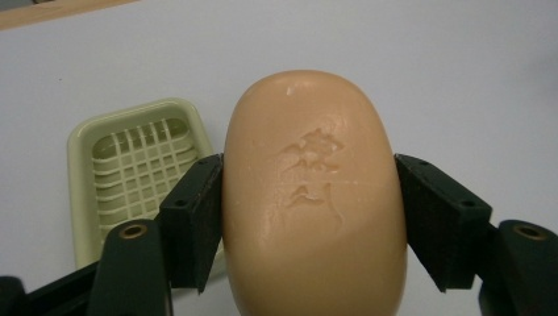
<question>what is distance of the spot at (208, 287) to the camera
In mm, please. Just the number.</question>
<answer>174</answer>
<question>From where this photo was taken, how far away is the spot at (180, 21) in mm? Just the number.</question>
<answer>299</answer>
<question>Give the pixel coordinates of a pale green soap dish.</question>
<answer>(141, 167)</answer>
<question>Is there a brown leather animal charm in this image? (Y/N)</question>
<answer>N</answer>
